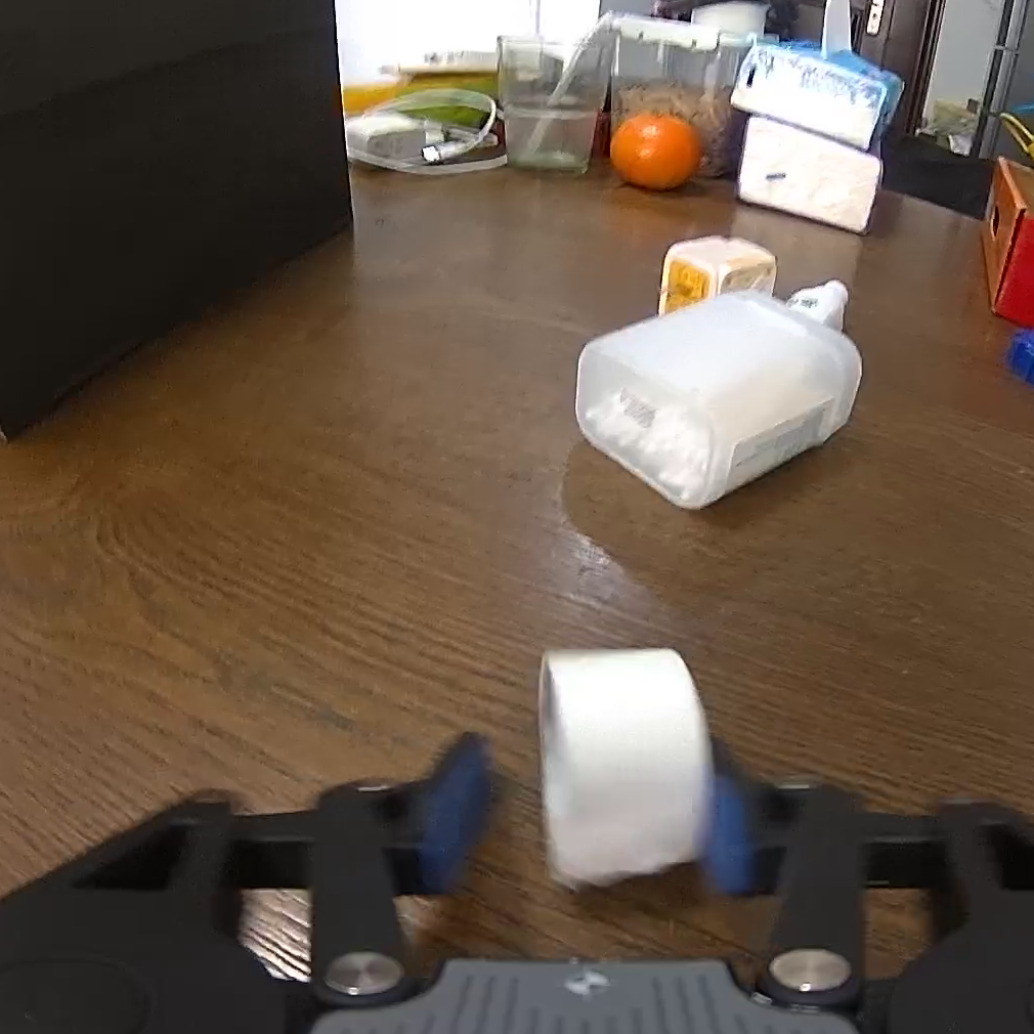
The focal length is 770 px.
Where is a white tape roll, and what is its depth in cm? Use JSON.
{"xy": [619, 718], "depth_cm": 12.7}
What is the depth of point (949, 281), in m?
0.443
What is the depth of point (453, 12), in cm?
235.5
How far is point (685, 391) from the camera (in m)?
0.226
